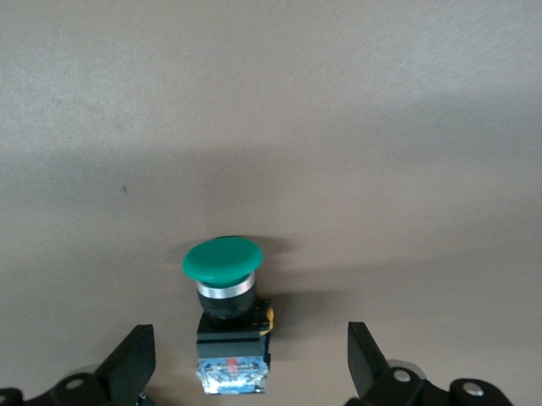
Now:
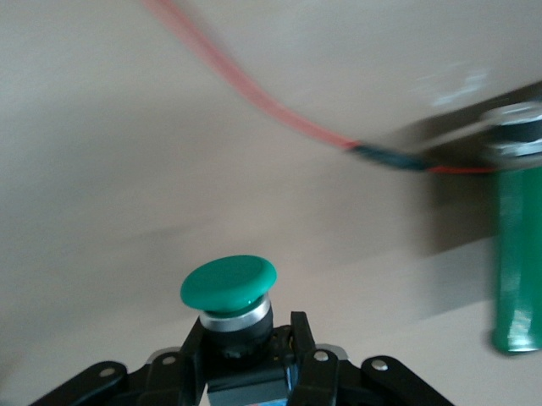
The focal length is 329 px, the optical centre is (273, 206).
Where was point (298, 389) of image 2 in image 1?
on the gripper
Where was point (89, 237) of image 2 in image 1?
[445, 258]
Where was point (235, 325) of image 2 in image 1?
moved
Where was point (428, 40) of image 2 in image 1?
out of view
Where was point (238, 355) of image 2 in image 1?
moved
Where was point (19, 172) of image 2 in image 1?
[417, 160]
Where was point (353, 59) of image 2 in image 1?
out of view
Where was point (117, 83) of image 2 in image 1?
out of view
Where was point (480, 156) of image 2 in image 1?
out of view
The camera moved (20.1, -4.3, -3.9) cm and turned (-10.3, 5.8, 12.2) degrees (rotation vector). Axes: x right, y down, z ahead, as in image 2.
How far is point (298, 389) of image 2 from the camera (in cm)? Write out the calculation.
In image 1: it moves with the camera, so can't triangulate
Depth ≈ 9.1 cm
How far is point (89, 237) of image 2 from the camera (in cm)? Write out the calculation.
In image 1: (445, 258)
Lens distortion: small
Without the rotation = (445, 258) rotated by (10.3, -5.8, -12.2) degrees = (405, 166)
Disparity in x = 405 - 89 = 316 px
Pixels from centre = 405 - 273 = 132 px
Depth = (focal length * move right - pixels from centre * move ahead) / disparity = (329 * 20.1 - 132 * (-3.9)) / 316 = (6612.9 - (-514.8)) / 316 = 7127.7 / 316 = 22.6 cm
